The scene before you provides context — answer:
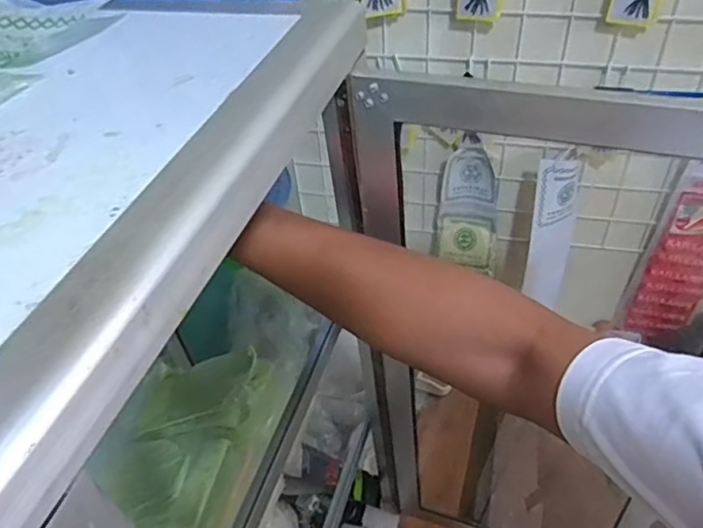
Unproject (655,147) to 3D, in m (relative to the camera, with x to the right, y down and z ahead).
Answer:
(0.177, -0.066, 0.340)

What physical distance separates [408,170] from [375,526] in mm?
529

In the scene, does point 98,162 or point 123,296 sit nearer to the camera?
point 123,296

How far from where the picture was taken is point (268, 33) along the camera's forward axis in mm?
365

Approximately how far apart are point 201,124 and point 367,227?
19.7cm

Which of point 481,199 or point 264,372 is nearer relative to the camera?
point 264,372

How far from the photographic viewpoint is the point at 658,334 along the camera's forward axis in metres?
0.969

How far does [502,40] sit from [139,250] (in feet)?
2.202

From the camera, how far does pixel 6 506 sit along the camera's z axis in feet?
0.525

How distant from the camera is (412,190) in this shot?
0.952 meters

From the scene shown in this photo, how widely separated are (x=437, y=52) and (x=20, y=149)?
2.008ft

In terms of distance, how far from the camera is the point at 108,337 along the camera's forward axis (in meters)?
0.198

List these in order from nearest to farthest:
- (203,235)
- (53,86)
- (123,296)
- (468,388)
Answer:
1. (123,296)
2. (203,235)
3. (53,86)
4. (468,388)

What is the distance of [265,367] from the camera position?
0.643 metres

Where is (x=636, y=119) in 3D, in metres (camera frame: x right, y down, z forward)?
(0.161, -0.080, 0.333)

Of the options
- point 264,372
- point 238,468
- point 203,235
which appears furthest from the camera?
point 264,372

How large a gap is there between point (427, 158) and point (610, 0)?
0.308 metres

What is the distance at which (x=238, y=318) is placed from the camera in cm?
96.0

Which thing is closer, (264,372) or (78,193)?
(78,193)

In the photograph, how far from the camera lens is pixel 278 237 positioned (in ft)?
1.338

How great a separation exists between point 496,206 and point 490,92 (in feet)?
1.880

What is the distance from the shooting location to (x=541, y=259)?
86.5 centimetres

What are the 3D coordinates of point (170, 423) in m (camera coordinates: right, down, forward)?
(-0.191, 0.172, 0.619)
